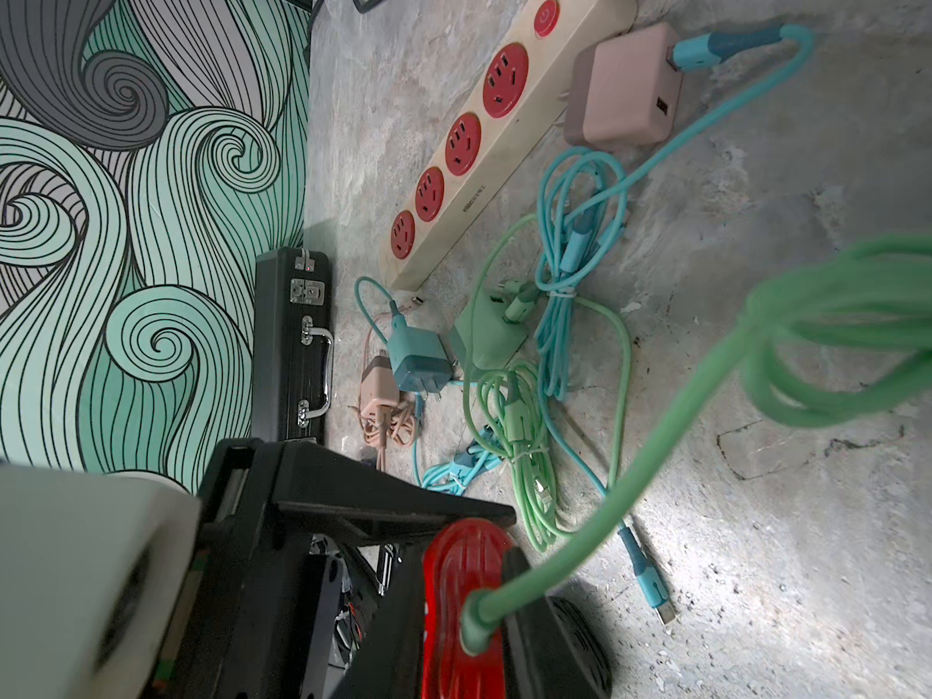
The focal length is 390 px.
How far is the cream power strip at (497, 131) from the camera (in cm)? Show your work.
True size ≈ 5.3 cm
Opposite edges: (463, 104), (526, 155)
Apparent size = √((526 − 463)² + (155 − 104)²) = 81 px
Distance from the camera = focal length × true size ÷ apparent size = 390 × 5.3 ÷ 81 = 25.5 cm
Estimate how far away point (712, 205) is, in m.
0.17
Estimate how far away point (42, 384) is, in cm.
52.7
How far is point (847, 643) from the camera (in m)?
0.14
